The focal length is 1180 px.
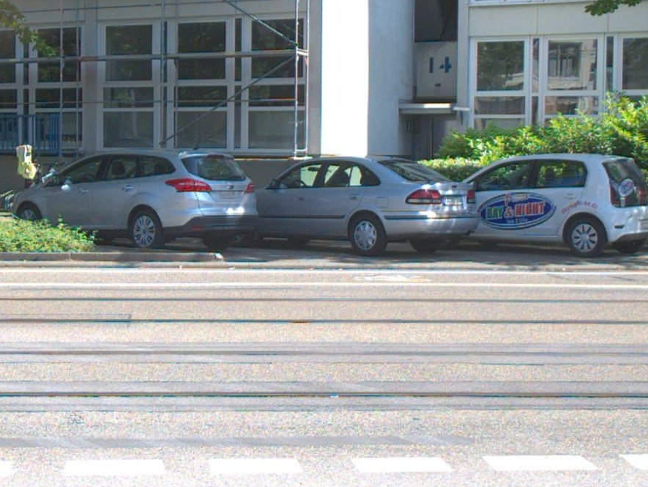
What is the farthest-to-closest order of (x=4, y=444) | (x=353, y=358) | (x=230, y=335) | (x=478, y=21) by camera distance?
(x=478, y=21) > (x=230, y=335) > (x=353, y=358) > (x=4, y=444)

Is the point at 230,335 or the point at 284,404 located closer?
the point at 284,404

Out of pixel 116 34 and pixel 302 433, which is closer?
pixel 302 433

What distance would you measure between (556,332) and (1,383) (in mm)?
4728

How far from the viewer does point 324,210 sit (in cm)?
1801

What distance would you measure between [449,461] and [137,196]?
39.1ft

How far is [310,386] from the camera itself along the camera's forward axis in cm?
770

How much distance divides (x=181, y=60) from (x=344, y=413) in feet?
66.7

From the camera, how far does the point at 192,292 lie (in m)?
12.4

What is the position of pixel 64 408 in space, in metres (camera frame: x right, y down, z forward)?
(-1.51, 0.92, 6.84)

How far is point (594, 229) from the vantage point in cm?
1779

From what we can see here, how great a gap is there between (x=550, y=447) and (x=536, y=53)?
1221 inches

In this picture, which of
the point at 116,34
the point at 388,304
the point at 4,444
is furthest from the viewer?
the point at 116,34

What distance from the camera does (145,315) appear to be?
10491mm

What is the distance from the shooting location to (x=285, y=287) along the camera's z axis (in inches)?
507

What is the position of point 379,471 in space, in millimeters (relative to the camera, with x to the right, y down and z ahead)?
(265, 1051, 5827)

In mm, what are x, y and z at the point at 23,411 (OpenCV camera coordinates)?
(-1738, 935, 6751)

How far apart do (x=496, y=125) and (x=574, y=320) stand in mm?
19423

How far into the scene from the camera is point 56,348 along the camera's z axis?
8800 mm

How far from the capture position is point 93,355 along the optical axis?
854 centimetres

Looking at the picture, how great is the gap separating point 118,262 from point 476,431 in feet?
32.0

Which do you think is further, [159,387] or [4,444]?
[159,387]

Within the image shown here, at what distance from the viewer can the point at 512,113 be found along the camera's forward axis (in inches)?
1233
